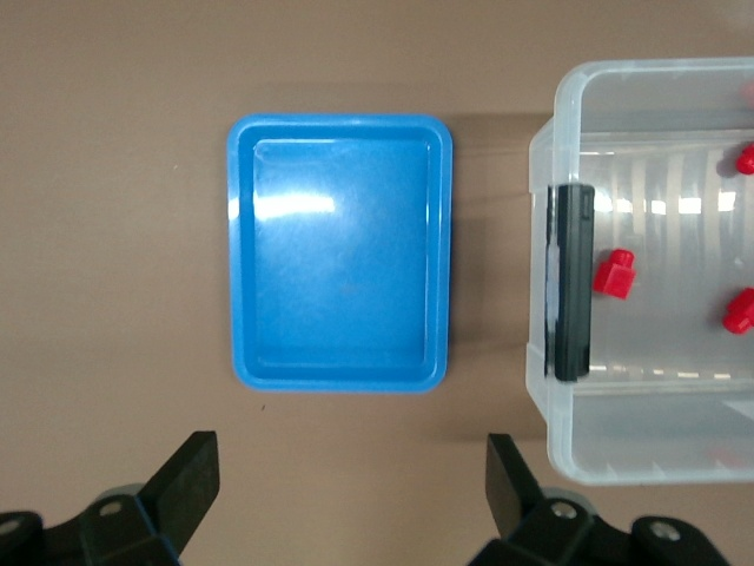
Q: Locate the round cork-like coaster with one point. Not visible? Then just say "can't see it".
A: can't see it
Q: Give a pixel on a blue tray, and its distance along the optical axis in centimetres. Not visible? Then just say "can't see it".
A: (342, 265), 57.5 centimetres
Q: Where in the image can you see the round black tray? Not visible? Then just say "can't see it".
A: can't see it
